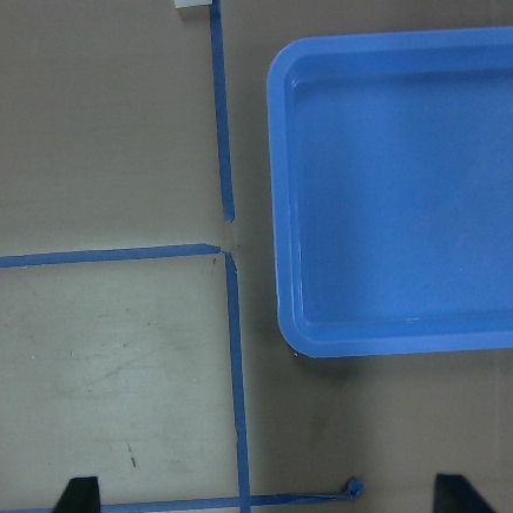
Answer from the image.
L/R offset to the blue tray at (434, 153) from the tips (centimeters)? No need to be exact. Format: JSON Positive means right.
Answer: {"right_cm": 17}
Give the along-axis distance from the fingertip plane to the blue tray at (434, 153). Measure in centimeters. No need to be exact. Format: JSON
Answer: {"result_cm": 34}
